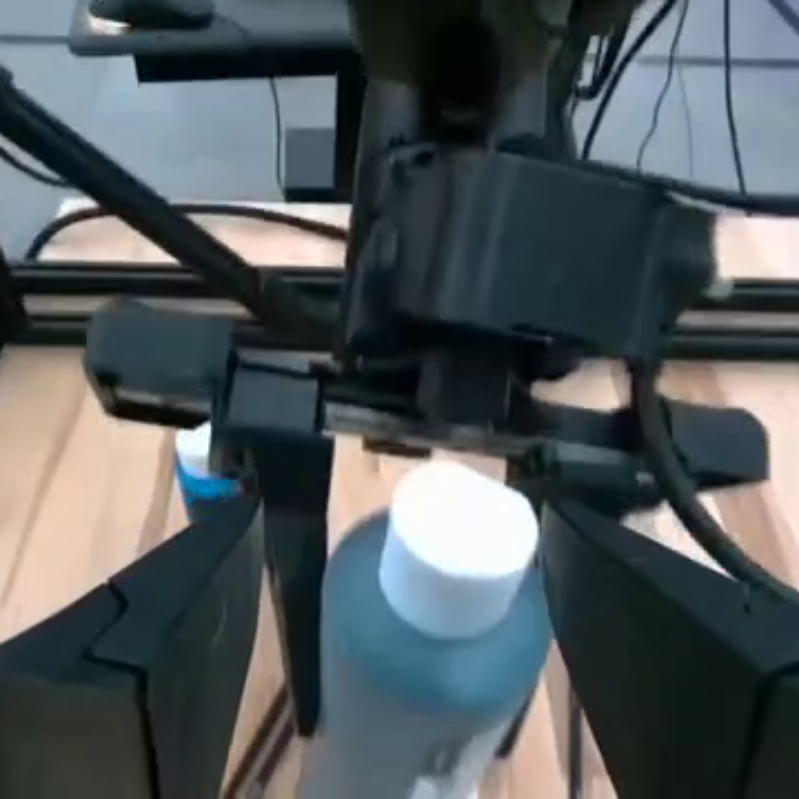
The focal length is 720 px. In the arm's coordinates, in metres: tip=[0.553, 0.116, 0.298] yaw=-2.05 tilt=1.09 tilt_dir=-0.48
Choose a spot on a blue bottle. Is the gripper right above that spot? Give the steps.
Blue bottle: pixel (436, 629)
Going straight down, the gripper lands at: (390, 631)
Error right in the picture ≈ 0.008 m
Error up in the picture ≈ 0.000 m
Picture right, in the arm's axes = (cos(yaw), sin(yaw)) = (cos(-2.05), sin(-2.05)) = (-0.461, -0.887)
Picture up, in the arm's axes = (-sin(yaw), cos(yaw)) = (0.887, -0.461)
Move = error right · picture right + error up · picture up = 0.008 · (-0.461, -0.887) + 0.000 · (0.887, -0.461) = (-0.004, -0.007) m
Goal = tip + move = (0.553, 0.116) + (-0.004, -0.007) = (0.549, 0.109) m
Distance to move = √((-0.004)² + (-0.007)²) = 0.008 m
Lined up (within 0.02 m)? 0.008 < 0.02, so yes
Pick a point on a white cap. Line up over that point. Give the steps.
White cap: pixel (460, 542)
Going straight down, the gripper lands at: (390, 631)
Error right in the picture ≈ 0.012 m
Error up in the picture ≈ 0.009 m
Picture right, in the arm's axes = (cos(yaw), sin(yaw)) = (cos(-2.05), sin(-2.05)) = (-0.461, -0.887)
Picture up, in the arm's axes = (-sin(yaw), cos(yaw)) = (0.887, -0.461)
Move = error right · picture right + error up · picture up = 0.012 · (-0.461, -0.887) + 0.009 · (0.887, -0.461) = (0.002, -0.015) m
Goal = tip + move = (0.553, 0.116) + (0.002, -0.015) = (0.555, 0.101) m
Distance to move = √(0.002² + (-0.015)²) = 0.015 m
Lined up already (within 0.02 m)? 0.015 < 0.02, so yes
